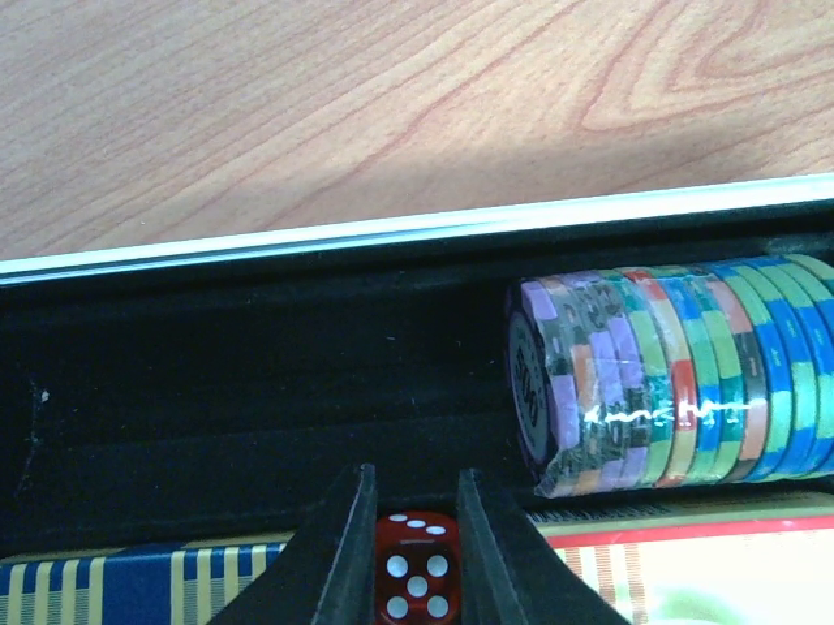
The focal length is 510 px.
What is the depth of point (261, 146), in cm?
13.1
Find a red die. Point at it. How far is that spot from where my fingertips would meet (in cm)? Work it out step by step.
Where the fingertips would meet: at (420, 500), depth: about 9.5 cm
Red die: at (418, 543), depth: about 9.0 cm
Forward = object depth - fingertip depth = 9.0 - 9.5 = -0.5 cm
Right of the fingertips: about 0.0 cm
Down from the fingertips: about 0.6 cm
Straight-line distance = sqrt(forward^2 + right^2 + down^2) = sqrt((-0.5)^2 + 0.0^2 + 0.6^2) = 0.8 cm
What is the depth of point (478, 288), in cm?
10.0
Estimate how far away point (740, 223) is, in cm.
9.2
